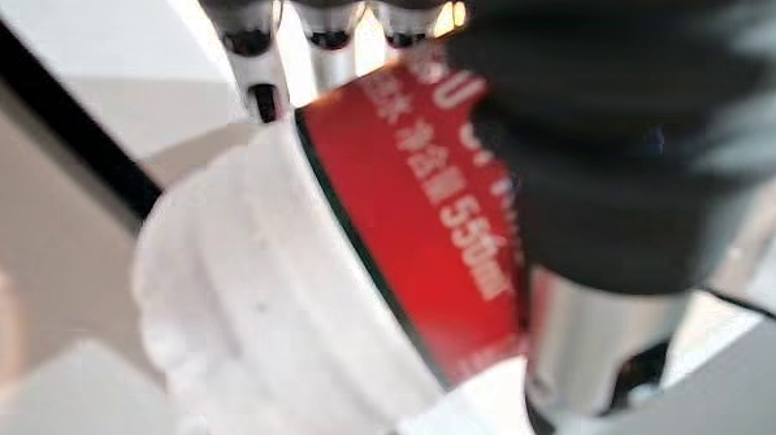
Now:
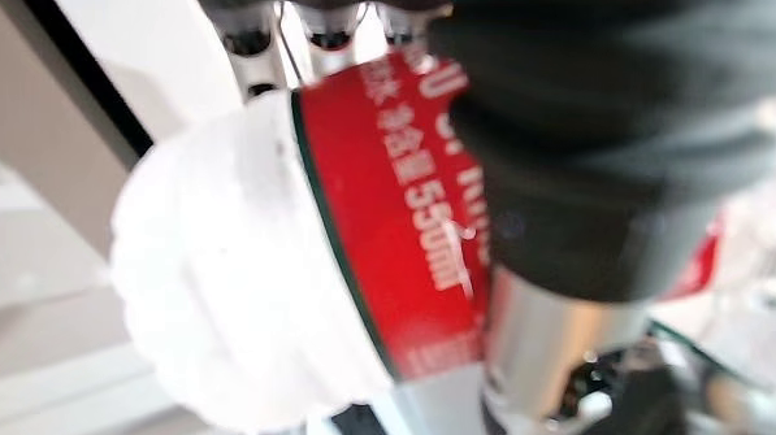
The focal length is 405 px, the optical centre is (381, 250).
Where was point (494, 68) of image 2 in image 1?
on the gripper
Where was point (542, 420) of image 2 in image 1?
on the gripper
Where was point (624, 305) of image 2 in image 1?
on the gripper
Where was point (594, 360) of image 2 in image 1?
on the gripper
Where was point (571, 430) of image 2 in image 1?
on the gripper
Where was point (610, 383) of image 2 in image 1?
on the gripper
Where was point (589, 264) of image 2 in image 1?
on the gripper
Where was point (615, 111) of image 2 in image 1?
on the gripper
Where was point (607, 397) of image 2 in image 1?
on the gripper
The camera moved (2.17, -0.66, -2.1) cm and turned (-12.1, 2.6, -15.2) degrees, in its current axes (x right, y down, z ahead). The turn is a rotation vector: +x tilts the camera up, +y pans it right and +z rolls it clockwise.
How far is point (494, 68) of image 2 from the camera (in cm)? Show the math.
Same point in image 1: it moves with the camera, so can't triangulate
Depth ≈ 5.3 cm
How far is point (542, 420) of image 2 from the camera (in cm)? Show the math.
Same point in image 1: it moves with the camera, so can't triangulate
Depth ≈ 8.3 cm
